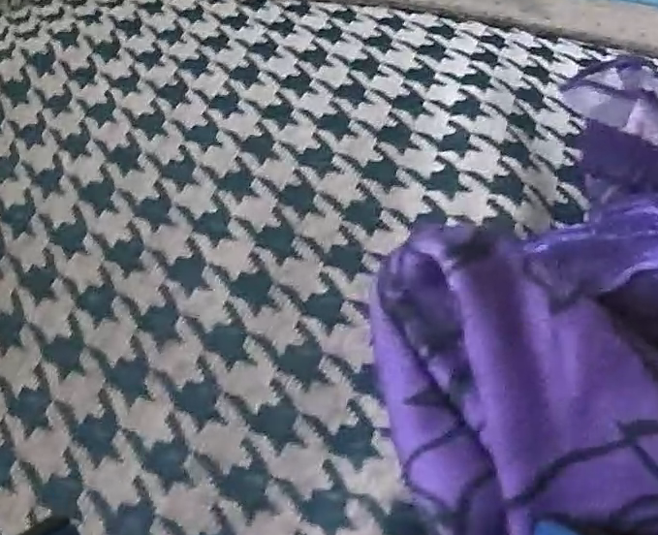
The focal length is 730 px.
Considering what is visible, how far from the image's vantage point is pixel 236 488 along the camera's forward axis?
0.613ft

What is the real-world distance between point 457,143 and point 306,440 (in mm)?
134

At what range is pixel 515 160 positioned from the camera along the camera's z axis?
264 mm

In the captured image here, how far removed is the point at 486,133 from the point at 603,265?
0.367ft

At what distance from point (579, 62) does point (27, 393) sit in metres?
0.271

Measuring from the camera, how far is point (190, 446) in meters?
0.196

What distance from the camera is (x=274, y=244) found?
24.5cm

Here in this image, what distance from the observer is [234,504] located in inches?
7.23

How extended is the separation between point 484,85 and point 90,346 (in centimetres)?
19.0

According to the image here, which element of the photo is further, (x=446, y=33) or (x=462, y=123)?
(x=446, y=33)

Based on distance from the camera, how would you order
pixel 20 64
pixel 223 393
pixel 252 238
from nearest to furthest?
pixel 223 393 < pixel 252 238 < pixel 20 64

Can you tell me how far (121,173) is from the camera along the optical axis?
27.0 centimetres

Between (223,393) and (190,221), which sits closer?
(223,393)

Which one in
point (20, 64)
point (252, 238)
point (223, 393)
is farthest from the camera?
point (20, 64)

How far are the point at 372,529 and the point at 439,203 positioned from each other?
0.125m

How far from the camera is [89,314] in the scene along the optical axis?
227 millimetres

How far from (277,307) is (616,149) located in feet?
0.417

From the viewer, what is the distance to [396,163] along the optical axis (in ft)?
0.886

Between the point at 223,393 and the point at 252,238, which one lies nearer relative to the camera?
the point at 223,393

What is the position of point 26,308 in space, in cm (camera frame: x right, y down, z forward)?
(-10.1, 1.2, 22.7)

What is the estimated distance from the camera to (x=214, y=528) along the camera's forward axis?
0.178m

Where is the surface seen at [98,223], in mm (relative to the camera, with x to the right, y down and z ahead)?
(-83, -17, 254)

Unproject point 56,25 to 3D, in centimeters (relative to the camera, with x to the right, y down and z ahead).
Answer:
(-13.6, -12.5, 33.6)
